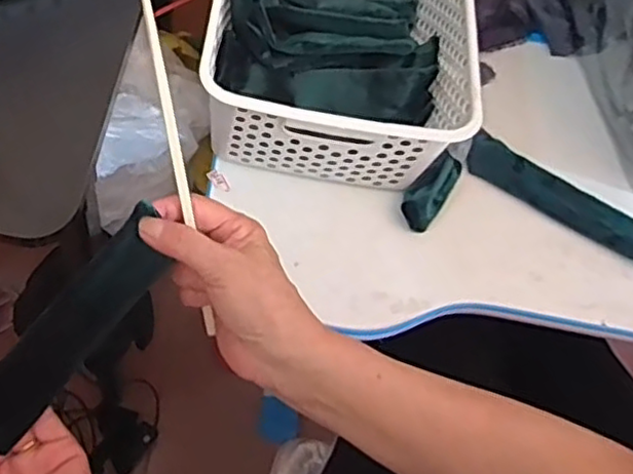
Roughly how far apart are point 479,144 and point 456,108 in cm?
9.5

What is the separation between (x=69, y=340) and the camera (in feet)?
1.345

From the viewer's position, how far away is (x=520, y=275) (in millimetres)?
615

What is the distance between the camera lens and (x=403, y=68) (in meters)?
0.589

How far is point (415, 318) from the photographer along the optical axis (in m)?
0.571

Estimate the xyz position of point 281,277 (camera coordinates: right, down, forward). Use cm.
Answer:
(-2.4, 2.2, 41.4)

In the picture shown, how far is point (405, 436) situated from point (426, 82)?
29.0 centimetres

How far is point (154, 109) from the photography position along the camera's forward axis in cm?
54.7

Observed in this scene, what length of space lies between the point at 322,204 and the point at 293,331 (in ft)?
0.634

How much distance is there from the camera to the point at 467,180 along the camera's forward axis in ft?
2.050

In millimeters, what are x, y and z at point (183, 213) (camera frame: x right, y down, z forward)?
(-84, -15, 412)

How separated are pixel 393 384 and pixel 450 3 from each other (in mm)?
353

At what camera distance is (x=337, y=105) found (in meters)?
0.565

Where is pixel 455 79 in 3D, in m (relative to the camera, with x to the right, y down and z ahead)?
(0.108, -0.130, 0.562)

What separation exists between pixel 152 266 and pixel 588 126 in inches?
18.62

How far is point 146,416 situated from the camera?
1093 mm

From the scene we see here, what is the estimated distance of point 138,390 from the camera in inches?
42.95
